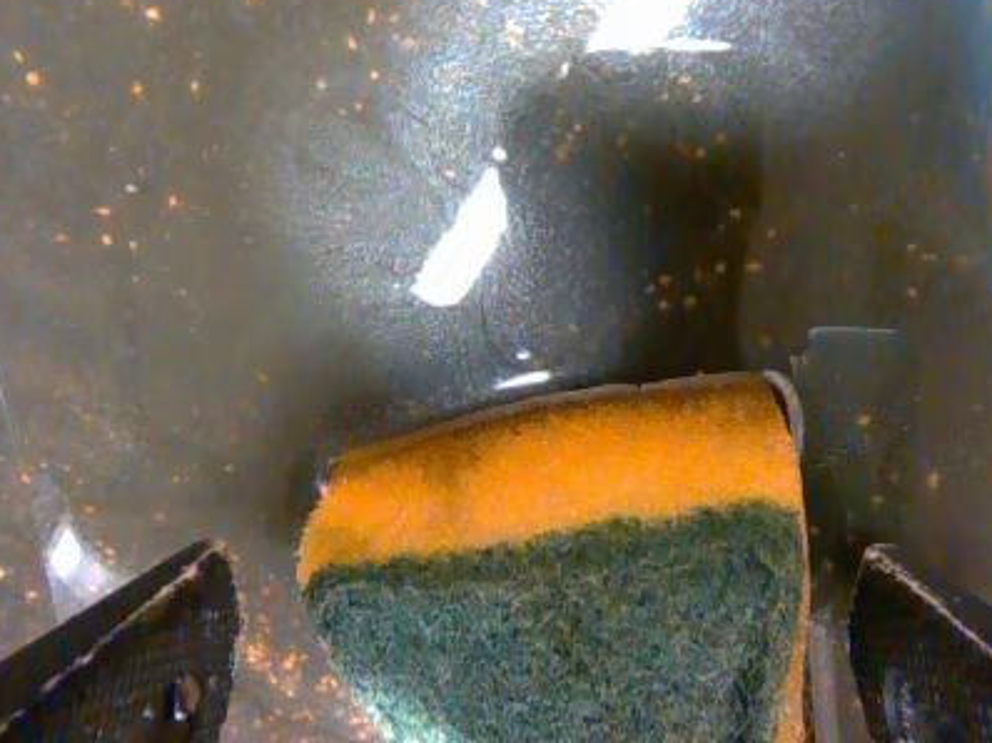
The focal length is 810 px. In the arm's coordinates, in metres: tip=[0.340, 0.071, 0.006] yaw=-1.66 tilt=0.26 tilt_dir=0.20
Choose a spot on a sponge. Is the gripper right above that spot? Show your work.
Sponge: at (557, 554)
Going straight down, the gripper lands at: (539, 587)
Error right in the image ≈ 0.002 m
Error up in the image ≈ 0.010 m
Image right, in the arm's axes = (cos(yaw), sin(yaw)) = (cos(-1.66), sin(-1.66)) = (-0.089, -0.996)
Image up, in the arm's axes = (-sin(yaw), cos(yaw)) = (0.996, -0.089)
Move = error right × image right + error up × image up = 0.002 × (-0.089, -0.996) + 0.010 × (0.996, -0.089) = (0.010, -0.003) m
Goal = tip + move = (0.340, 0.071) + (0.010, -0.003) = (0.350, 0.068) m
Distance to move = √(0.010² + (-0.003)²) = 0.010 m
Lined up (within 0.02 m)? 0.010 < 0.02, so yes
